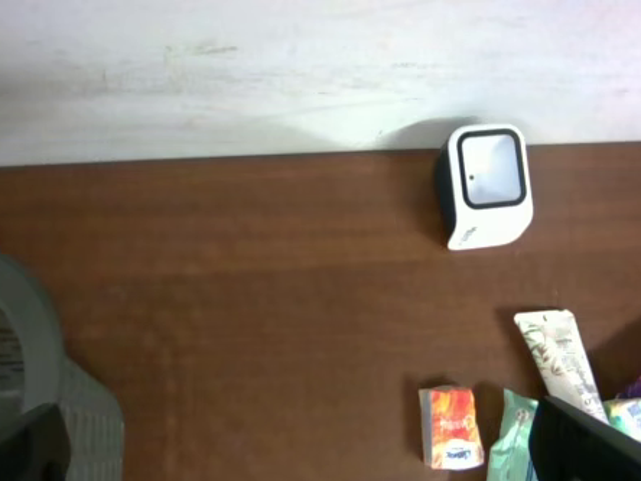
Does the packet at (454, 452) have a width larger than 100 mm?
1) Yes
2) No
2
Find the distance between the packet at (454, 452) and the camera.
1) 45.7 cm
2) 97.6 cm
1
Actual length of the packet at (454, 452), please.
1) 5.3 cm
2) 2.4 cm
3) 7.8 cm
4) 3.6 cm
3
